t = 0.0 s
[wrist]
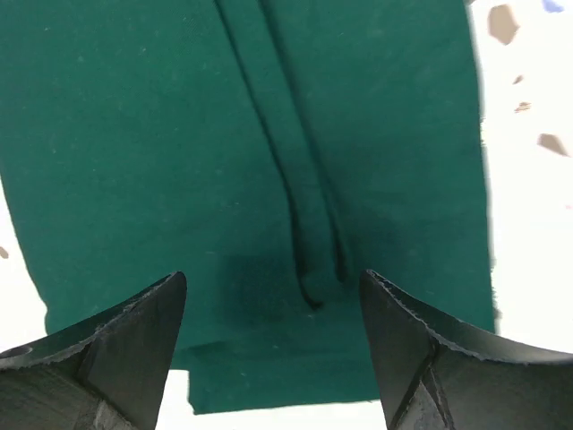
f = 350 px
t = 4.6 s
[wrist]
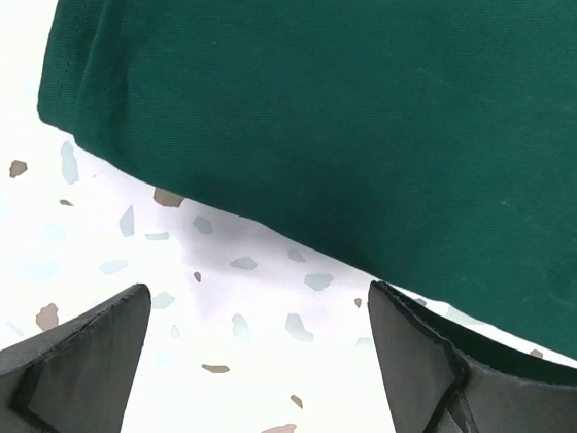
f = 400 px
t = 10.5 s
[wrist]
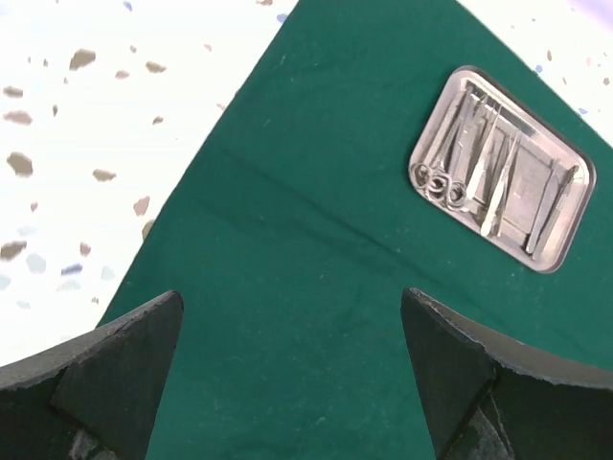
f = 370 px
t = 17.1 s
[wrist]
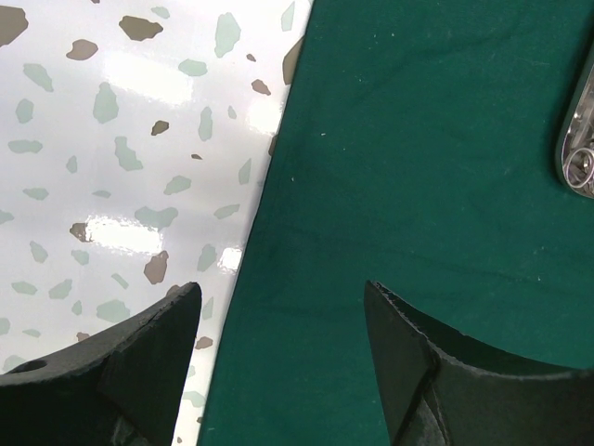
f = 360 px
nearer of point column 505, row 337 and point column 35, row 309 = Point column 35, row 309
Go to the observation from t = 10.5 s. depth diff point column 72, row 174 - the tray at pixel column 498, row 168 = -12.5 cm
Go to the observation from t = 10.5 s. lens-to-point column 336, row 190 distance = 38.1 cm
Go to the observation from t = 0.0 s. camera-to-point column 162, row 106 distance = 17.1 cm
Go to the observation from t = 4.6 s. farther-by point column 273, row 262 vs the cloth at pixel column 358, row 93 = 3.2 cm
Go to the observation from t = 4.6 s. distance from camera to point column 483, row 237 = 15.8 cm
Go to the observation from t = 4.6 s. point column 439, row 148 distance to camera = 14.7 cm
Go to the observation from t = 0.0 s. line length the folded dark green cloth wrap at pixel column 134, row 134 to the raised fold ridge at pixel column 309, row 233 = 10.1 cm
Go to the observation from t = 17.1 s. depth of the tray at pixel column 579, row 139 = 24.9 cm
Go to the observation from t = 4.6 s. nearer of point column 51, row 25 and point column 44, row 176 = Point column 51, row 25
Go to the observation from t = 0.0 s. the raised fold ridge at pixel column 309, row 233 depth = 17.5 cm
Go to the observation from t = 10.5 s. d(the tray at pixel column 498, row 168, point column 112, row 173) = 41.2 cm
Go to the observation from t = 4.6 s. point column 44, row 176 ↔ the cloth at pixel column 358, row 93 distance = 13.2 cm
